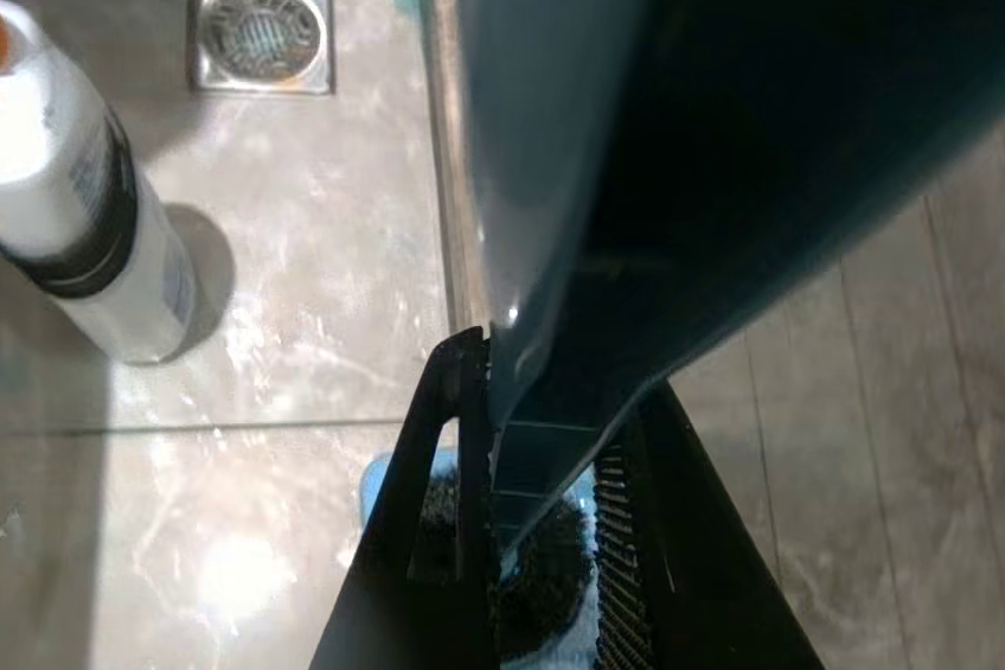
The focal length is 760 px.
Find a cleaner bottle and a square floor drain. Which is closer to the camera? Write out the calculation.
Cleaner bottle: pixel (17, 135), depth ≈ 24.7 cm
Square floor drain: pixel (258, 11), depth ≈ 50.6 cm
Compare the depths: 24.7 < 50.6
Closer to the camera: cleaner bottle
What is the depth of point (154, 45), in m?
0.489
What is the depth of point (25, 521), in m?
0.425
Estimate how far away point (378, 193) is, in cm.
49.9
